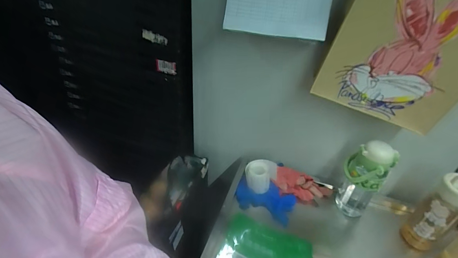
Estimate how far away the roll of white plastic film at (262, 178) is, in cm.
74.1
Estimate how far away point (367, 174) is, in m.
0.62
